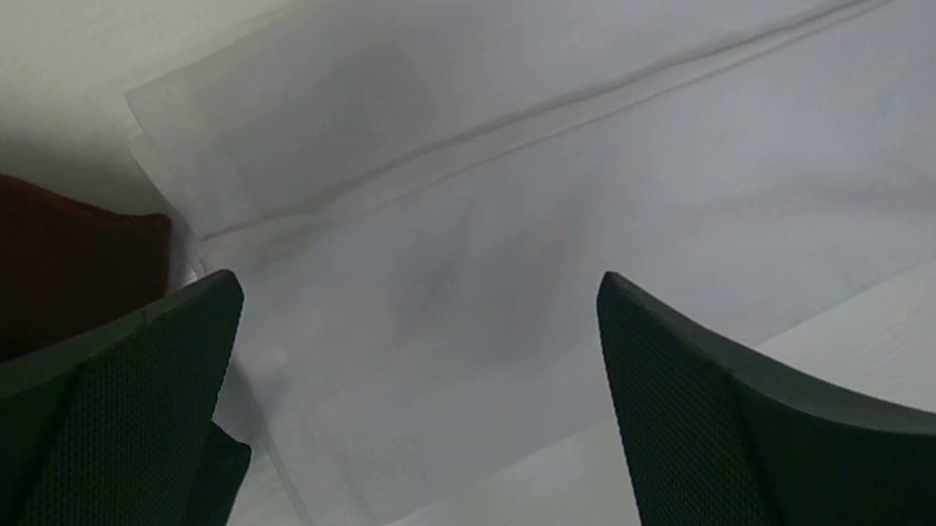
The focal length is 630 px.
Query: The white shirt at (568, 96) is the goal: which vertical direction on screen gets the dark red shirt at (24, 264) there?
Options: down | up
Result: up
Query: Toward the white shirt at (568, 96): must the dark red shirt at (24, 264) shift left or right in the frame?
Options: right | left
Result: right
